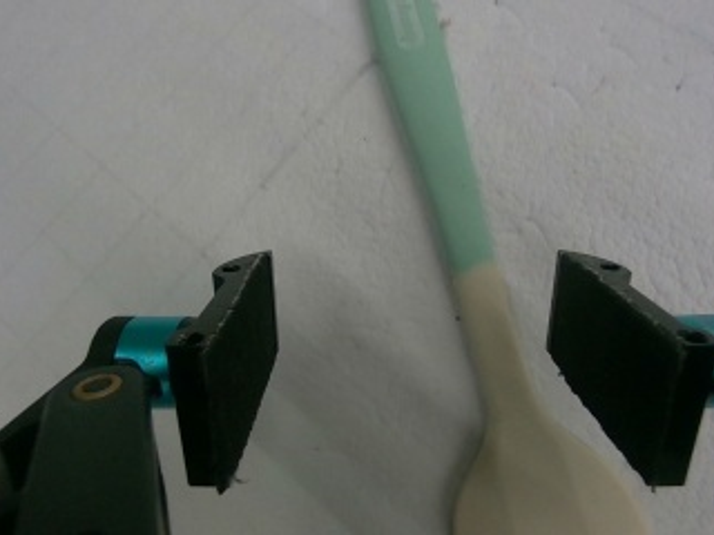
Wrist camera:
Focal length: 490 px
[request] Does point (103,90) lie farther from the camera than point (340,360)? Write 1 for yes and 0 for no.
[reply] 1
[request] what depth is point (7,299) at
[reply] 13.2 cm.
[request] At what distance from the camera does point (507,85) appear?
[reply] 13.2 cm.
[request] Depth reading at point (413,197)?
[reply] 12.8 cm.
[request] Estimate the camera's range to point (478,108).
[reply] 13.1 cm.
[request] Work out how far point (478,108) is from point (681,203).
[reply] 5.7 cm.
